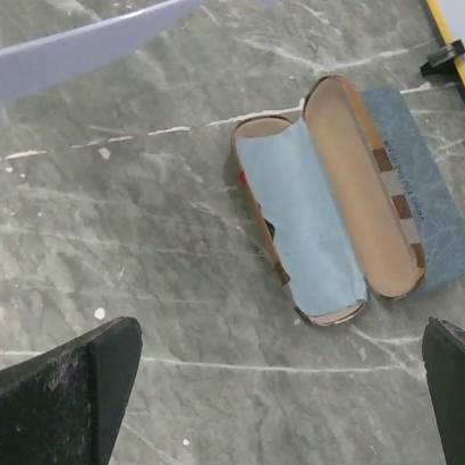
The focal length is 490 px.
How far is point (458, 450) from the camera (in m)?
0.12
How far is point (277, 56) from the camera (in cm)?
40.5
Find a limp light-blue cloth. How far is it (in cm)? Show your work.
Location: (279, 159)
Opposite edges: (270, 136), (337, 310)
Apparent span = √((337 - 270)² + (310 - 136)²) = 186 px
Real span ≈ 13.8 cm
Distance from the camera = focal length · real span / apparent span = 490 · 13.8 / 186 = 36.4 cm
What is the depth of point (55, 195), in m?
0.32
